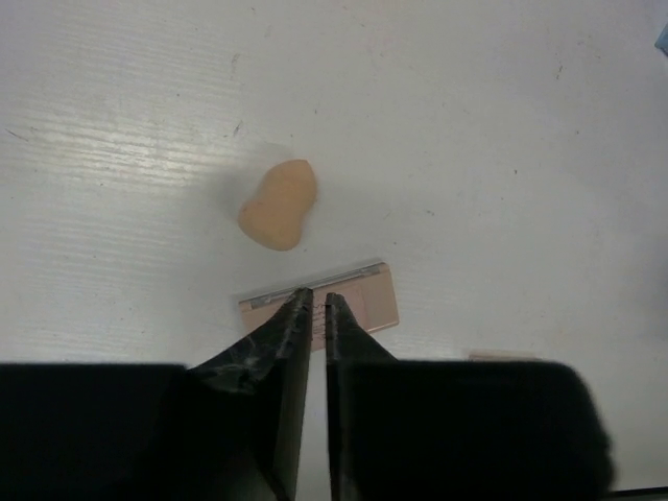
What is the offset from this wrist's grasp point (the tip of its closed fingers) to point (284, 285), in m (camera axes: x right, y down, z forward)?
(-0.027, 0.004, 0.123)

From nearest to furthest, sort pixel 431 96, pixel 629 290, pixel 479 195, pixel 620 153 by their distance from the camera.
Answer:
pixel 431 96 → pixel 479 195 → pixel 620 153 → pixel 629 290

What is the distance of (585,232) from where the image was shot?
33.9 centimetres

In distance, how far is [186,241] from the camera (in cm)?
25.1

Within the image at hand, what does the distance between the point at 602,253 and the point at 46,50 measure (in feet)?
1.375

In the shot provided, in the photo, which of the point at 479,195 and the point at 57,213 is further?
the point at 479,195

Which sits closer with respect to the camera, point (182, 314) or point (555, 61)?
point (182, 314)

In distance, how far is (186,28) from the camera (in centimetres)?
23.3

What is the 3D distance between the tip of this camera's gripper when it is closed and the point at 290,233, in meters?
0.096

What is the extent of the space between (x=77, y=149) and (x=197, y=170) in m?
0.065

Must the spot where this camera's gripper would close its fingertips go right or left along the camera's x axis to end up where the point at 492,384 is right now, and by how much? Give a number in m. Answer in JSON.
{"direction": "right", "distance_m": 0.019}

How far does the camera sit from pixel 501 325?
32.8 centimetres

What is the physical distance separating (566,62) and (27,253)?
0.386 m

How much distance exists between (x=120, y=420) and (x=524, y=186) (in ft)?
1.087

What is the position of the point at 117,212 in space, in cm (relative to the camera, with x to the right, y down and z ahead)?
(-12.6, -2.5, 23.8)

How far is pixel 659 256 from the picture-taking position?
366 mm

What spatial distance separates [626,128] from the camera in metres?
0.334

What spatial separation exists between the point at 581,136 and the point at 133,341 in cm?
36.0

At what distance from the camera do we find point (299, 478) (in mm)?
300

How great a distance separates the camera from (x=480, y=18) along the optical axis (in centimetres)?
28.3

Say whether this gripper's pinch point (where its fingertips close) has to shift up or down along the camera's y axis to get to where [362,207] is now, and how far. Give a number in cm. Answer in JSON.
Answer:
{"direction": "up", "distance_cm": 4.9}

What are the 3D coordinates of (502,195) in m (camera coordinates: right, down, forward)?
(0.128, -0.045, 0.310)

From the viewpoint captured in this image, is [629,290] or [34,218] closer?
[34,218]

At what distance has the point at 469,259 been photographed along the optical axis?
31.1 centimetres

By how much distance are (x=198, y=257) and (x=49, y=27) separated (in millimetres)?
145

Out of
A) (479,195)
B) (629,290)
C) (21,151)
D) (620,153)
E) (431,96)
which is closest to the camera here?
(21,151)

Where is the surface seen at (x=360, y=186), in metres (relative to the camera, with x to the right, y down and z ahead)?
(0.018, -0.046, 0.277)
